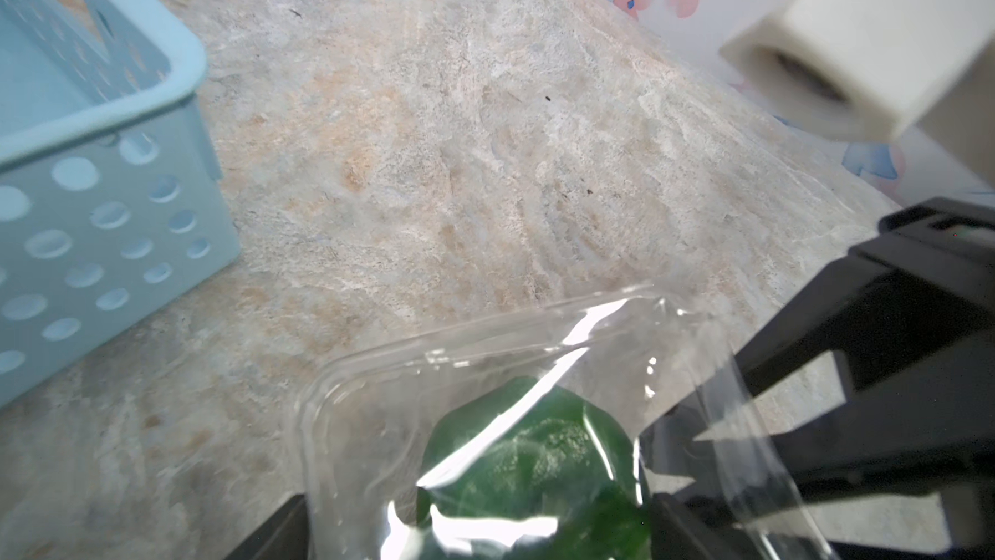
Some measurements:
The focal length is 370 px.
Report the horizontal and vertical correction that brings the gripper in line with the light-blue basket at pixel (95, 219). Left 11.3 cm, up 5.8 cm.
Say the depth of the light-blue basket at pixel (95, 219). 10.7 cm.
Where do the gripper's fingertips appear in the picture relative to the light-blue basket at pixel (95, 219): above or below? Below.
